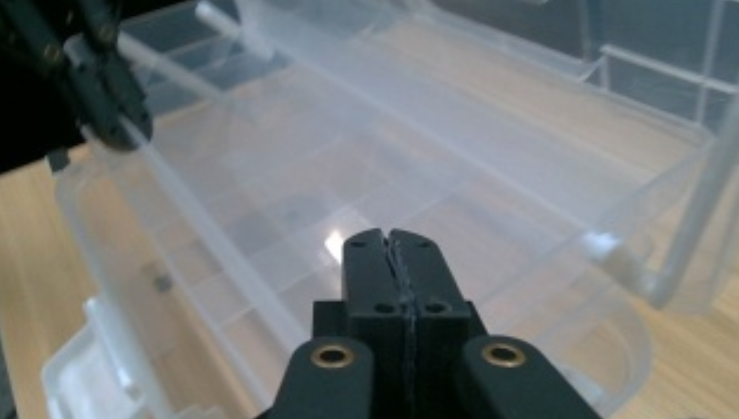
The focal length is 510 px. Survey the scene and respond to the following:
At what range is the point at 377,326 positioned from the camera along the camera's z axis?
0.261 ft

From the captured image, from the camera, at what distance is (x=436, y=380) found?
3.13 inches

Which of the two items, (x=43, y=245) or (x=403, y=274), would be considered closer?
(x=403, y=274)

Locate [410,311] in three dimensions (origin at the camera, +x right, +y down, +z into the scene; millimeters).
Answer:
(7, 17, 83)

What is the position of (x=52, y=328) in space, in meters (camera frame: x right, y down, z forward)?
(-0.232, 0.087, 0.357)

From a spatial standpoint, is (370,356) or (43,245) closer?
(370,356)

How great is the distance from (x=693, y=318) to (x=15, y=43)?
408mm

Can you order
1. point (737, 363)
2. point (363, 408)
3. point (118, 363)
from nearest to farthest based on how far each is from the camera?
1. point (363, 408)
2. point (118, 363)
3. point (737, 363)

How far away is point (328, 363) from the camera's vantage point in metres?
0.068

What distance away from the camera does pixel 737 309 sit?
0.349 metres

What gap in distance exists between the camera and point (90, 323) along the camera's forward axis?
23.6 centimetres

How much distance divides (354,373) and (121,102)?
0.207 m

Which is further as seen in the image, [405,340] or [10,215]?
[10,215]

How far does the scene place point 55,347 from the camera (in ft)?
1.131

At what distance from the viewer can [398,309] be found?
0.271ft

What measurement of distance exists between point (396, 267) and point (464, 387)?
1.43 inches

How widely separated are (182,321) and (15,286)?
155 millimetres

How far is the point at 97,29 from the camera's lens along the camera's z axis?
8.69 inches

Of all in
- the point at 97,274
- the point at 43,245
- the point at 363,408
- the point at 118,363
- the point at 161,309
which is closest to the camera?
the point at 363,408

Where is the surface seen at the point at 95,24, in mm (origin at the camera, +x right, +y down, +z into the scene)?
(-120, -81, 220)

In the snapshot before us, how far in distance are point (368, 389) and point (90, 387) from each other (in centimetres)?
23.5

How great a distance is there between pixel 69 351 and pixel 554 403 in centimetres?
26.7

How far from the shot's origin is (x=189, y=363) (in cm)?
32.9
